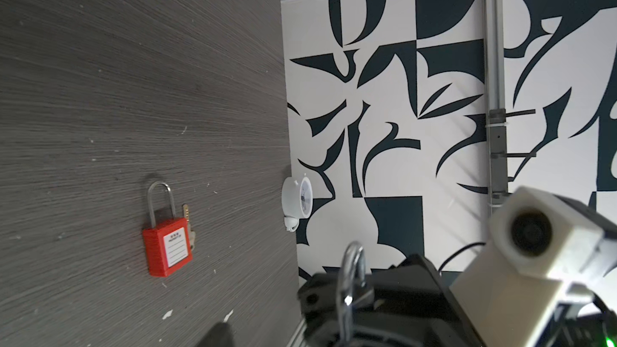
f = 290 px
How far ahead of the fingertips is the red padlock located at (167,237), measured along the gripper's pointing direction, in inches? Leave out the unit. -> 6.5
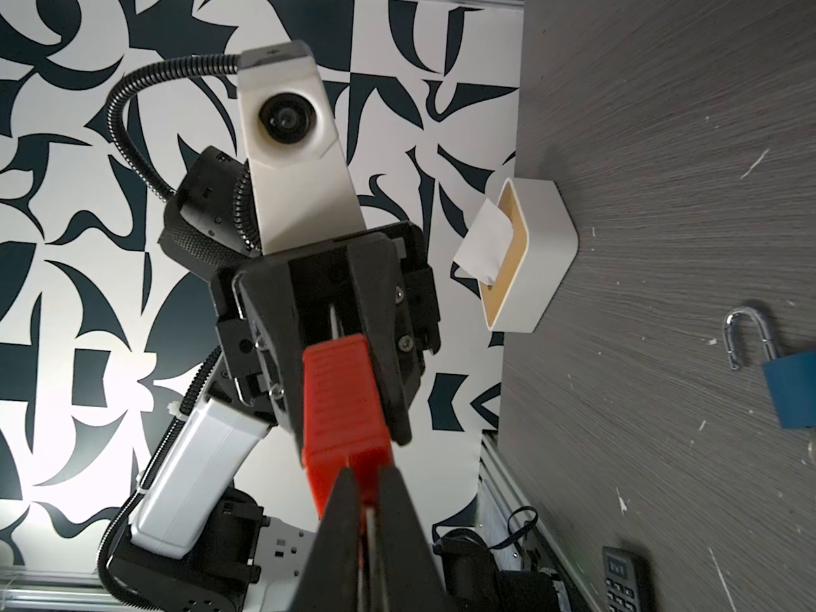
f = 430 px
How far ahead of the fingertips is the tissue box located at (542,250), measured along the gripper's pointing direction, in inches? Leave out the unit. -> 14.6
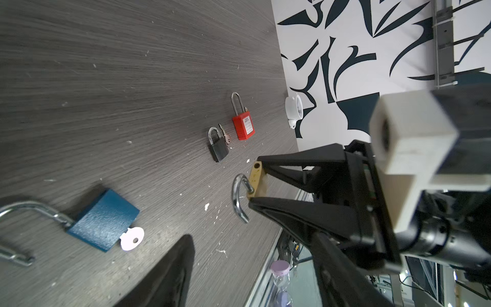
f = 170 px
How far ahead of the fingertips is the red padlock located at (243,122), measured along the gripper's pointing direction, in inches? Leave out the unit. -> 9.9
